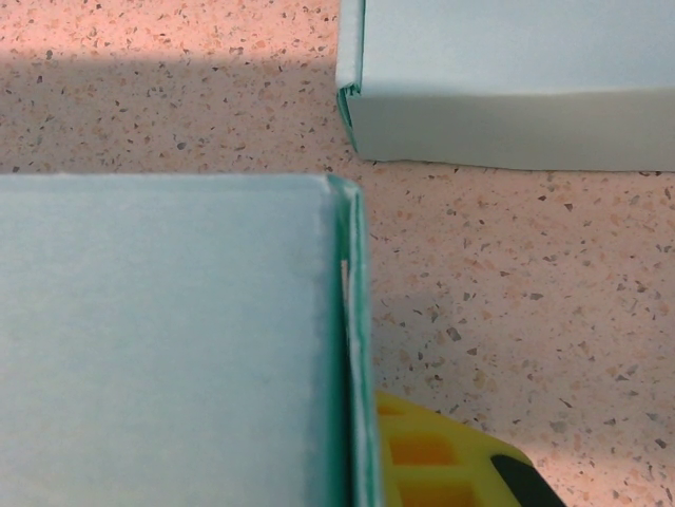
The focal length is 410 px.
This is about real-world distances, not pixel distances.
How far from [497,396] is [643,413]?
4.1cm

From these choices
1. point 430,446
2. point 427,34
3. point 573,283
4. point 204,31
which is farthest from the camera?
point 204,31

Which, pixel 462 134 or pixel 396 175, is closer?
pixel 462 134

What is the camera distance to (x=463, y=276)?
5.29 inches

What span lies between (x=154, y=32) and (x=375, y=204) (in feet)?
0.394

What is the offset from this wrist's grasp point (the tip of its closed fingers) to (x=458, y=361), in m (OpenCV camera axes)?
(0.036, -0.002, 0.037)

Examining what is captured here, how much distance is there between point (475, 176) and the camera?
0.139m

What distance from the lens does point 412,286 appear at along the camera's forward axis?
0.136 m

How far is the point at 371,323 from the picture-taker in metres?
0.136

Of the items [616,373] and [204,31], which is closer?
[616,373]

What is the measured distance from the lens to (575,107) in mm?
102

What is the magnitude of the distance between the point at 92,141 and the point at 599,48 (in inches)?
6.94

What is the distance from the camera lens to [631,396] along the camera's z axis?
12.1 cm

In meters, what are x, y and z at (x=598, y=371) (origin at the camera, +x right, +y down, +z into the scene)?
(0.078, 0.034, 0.123)

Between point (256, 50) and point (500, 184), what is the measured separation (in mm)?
106

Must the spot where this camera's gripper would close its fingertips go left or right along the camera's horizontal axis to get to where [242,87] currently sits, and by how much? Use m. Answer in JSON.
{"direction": "left", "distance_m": 0.039}

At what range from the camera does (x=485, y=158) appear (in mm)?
132

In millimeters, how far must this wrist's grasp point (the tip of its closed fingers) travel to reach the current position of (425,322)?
51

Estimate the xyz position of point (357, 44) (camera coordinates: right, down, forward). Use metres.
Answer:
(0.005, -0.056, 0.108)

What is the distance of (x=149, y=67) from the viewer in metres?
0.168

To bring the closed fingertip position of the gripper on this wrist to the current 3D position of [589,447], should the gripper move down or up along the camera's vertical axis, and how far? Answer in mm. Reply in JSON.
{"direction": "down", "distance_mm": 21}

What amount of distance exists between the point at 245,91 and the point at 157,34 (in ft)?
0.163

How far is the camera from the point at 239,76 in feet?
0.525

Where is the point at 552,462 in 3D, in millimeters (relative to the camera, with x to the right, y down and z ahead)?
(63, 61, 121)

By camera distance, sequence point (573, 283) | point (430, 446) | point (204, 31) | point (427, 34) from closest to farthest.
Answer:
point (430, 446) < point (427, 34) < point (573, 283) < point (204, 31)

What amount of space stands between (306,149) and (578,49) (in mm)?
88

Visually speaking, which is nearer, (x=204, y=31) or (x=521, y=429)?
(x=521, y=429)
